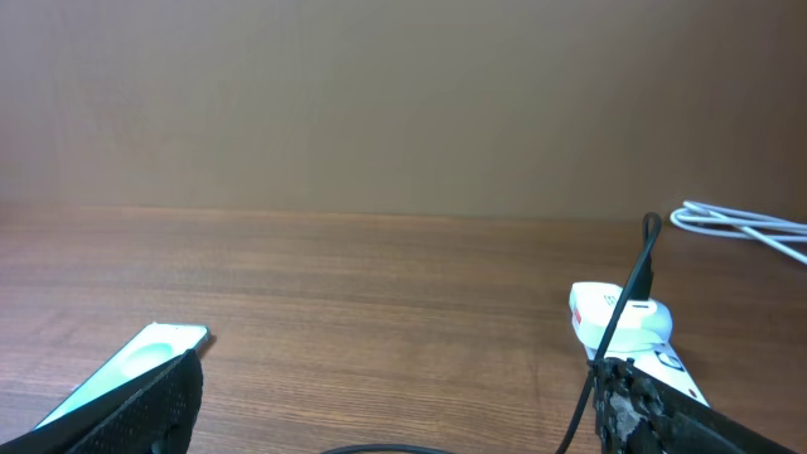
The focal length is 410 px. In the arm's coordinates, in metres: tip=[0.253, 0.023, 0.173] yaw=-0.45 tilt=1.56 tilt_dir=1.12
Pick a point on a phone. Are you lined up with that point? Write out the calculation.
Phone: at (160, 342)
Going straight down, the gripper lands: below the image
Error right in the image ≈ -0.224 m
Error up in the image ≈ 0.217 m
Image right, in the arm's axes = (cos(yaw), sin(yaw)) = (cos(-0.45), sin(-0.45)) = (0.900, -0.435)
Image up, in the arm's axes = (-sin(yaw), cos(yaw)) = (0.435, 0.900)
Move = error right * image right + error up * image up = -0.224 * (0.900, -0.435) + 0.217 * (0.435, 0.900) = (-0.107, 0.293) m
Goal = tip + move = (0.253, 0.023) + (-0.107, 0.293) = (0.146, 0.316) m
Distance to move = sqrt((-0.107)^2 + 0.293^2) = 0.312 m
Lined up (within 0.02 m)? 0.312 >= 0.02, so no
